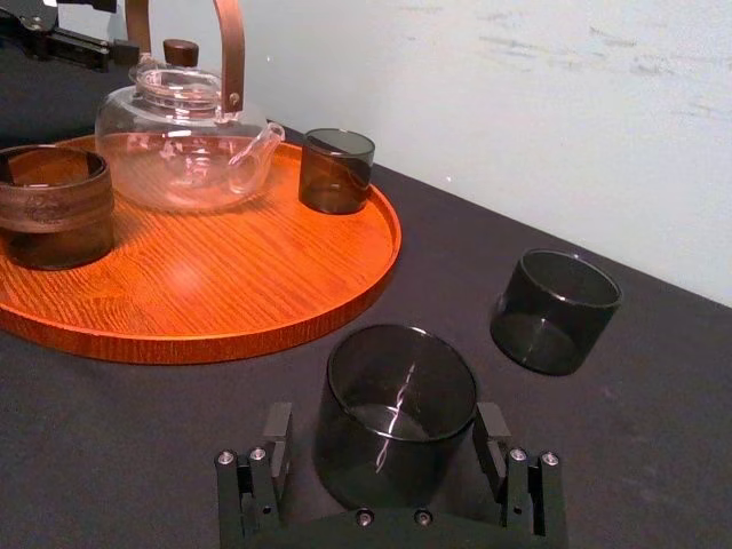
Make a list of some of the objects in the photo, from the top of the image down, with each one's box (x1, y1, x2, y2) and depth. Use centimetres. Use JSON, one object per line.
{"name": "clear glass teapot", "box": [95, 0, 285, 212], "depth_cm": 33.6}
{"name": "brown glass cup", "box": [299, 128, 375, 214], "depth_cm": 39.1}
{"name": "round wooden tray", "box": [0, 144, 401, 364], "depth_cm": 32.4}
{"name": "brown glass cup", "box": [0, 145, 114, 270], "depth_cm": 25.8}
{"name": "dark glass cup", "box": [491, 249, 622, 375], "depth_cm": 26.8}
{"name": "dark glass cup", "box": [313, 325, 477, 509], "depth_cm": 23.5}

